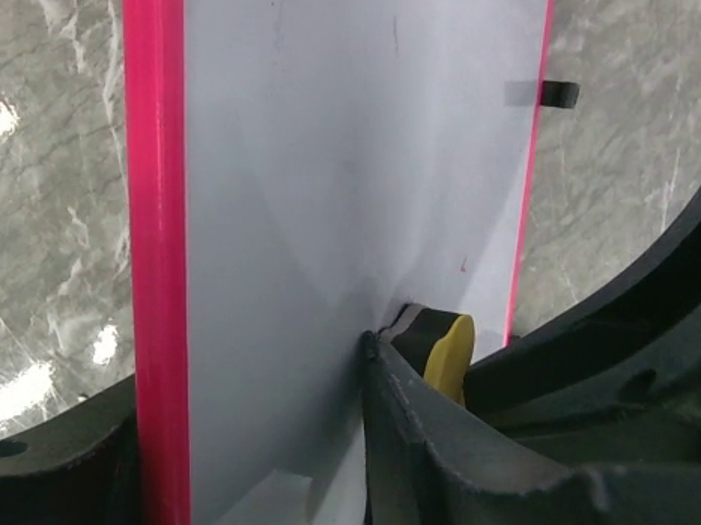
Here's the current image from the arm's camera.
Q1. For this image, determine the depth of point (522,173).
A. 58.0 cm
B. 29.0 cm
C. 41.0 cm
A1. B

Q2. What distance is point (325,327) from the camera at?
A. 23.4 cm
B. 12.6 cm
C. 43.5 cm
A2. B

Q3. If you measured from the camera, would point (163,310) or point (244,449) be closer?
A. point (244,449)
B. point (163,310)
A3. B

